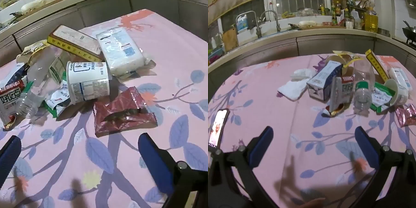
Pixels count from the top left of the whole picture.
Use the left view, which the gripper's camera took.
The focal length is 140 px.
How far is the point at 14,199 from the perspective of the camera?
5.69 inches

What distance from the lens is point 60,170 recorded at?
170mm

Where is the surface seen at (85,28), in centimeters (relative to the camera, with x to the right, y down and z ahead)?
(-6.2, -28.5, 47.7)

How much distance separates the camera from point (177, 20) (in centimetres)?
56.7

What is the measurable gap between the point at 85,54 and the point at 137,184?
0.791 feet

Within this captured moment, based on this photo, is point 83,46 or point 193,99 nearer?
point 193,99

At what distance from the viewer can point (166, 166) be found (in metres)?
0.075

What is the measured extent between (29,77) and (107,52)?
150 mm

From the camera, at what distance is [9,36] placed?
0.533 meters

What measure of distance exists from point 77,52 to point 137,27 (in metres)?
0.231

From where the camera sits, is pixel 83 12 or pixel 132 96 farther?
pixel 83 12

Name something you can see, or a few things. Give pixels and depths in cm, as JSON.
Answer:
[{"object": "pink leaf-print tablecloth", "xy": [180, 31], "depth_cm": 30.6}, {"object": "long yellow box", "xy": [75, 41], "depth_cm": 25.9}, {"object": "dark red foil wrapper", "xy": [123, 112], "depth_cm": 17.8}, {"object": "white tissue pack", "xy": [121, 50], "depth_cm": 22.9}, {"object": "silver snack pouch", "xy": [6, 98], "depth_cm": 20.8}, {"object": "white paper cup", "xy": [89, 82], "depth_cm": 19.1}]

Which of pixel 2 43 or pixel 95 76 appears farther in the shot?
pixel 2 43

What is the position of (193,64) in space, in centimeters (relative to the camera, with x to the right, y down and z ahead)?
(17.9, -7.2, 23.0)

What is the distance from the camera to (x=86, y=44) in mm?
269

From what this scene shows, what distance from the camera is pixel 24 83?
9.06 inches

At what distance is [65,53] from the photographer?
0.273 metres

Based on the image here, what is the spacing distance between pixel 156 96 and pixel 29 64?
0.259 m
